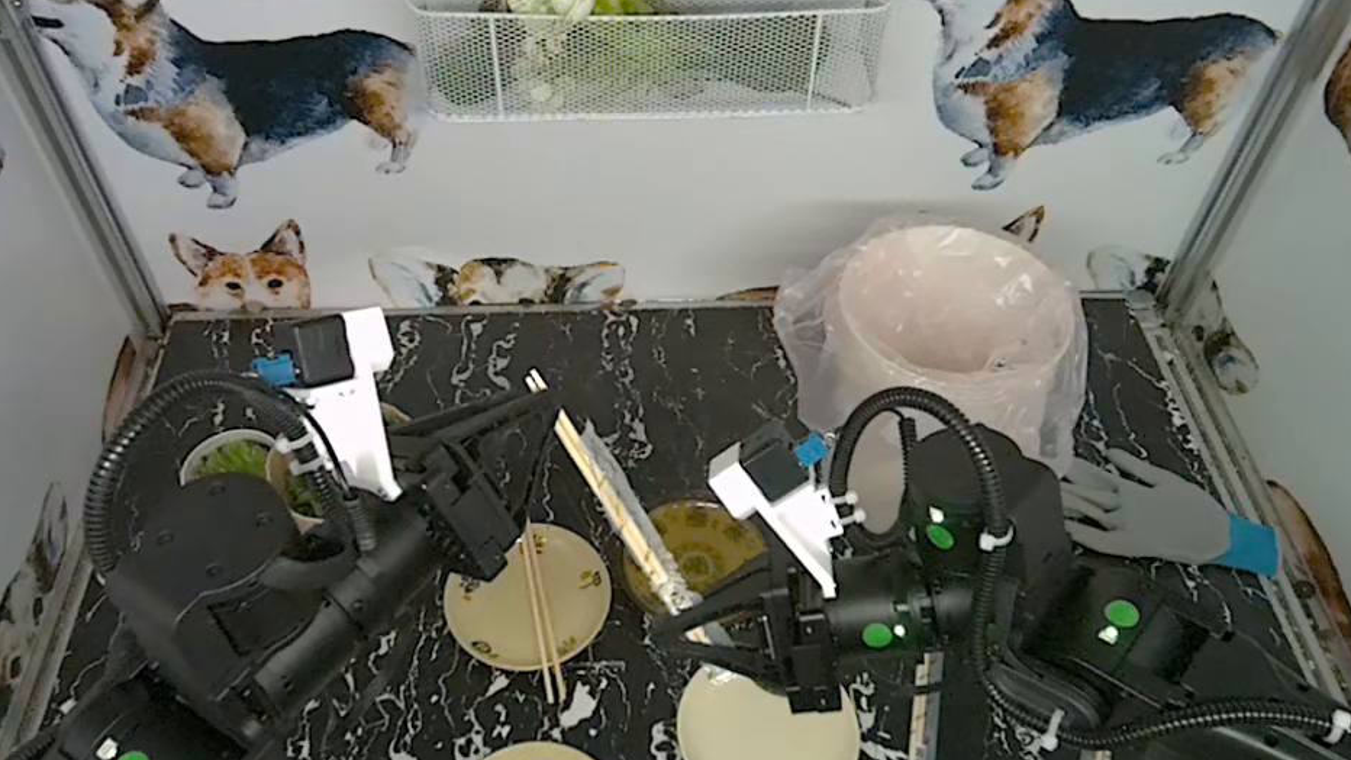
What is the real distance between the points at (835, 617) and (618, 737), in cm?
39.4
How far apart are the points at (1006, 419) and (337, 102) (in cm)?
70.9
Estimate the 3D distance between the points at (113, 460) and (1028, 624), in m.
0.43
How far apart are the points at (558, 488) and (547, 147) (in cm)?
35.6
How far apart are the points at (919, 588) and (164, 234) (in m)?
0.94
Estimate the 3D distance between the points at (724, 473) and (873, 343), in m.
0.35
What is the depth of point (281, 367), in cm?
49.5
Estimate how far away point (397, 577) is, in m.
0.51
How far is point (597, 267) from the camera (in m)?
1.26
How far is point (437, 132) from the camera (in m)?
1.12
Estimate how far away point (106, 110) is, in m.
1.07
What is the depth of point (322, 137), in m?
1.11
